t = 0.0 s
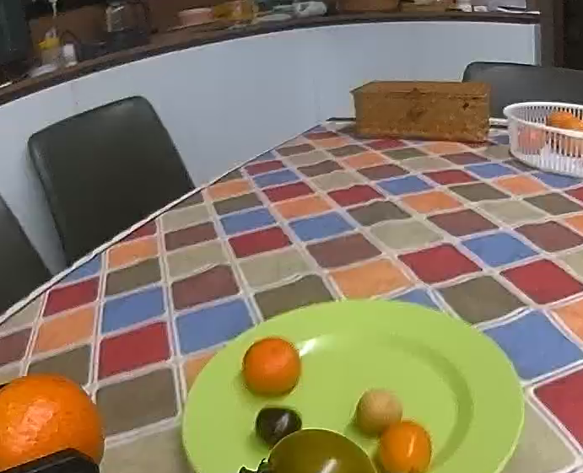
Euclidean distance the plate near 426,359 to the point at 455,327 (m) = 0.035
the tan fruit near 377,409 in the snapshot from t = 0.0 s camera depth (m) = 0.292
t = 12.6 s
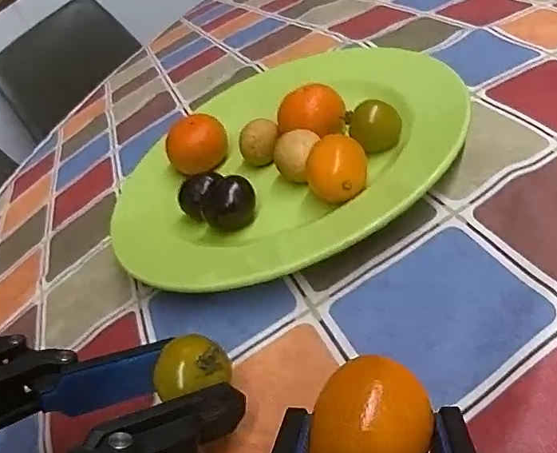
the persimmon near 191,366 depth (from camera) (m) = 0.156
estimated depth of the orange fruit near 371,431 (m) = 0.101
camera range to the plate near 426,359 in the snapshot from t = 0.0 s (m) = 0.356
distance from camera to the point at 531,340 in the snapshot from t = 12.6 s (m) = 0.151
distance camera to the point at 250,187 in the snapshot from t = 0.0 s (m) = 0.807
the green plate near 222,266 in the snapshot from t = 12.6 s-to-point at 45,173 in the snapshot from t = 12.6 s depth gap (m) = 0.286
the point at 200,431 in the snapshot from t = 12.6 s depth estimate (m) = 0.139
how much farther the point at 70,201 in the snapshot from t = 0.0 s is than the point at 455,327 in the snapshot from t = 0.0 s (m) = 0.706
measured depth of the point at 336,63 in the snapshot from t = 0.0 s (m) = 2.056
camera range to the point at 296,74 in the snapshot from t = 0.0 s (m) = 1.977
